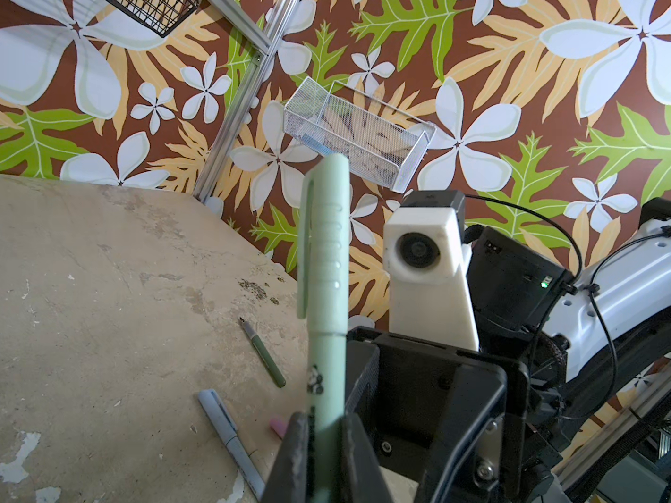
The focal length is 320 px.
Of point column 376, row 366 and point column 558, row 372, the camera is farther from point column 558, row 372.
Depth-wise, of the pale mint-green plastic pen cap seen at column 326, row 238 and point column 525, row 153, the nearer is the pale mint-green plastic pen cap seen at column 326, row 238.
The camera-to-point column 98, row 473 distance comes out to 23cm.
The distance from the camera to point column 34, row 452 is 21cm.
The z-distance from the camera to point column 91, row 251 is 41cm.
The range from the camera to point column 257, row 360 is 43cm.
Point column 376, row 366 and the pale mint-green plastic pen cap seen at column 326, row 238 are 10cm apart.
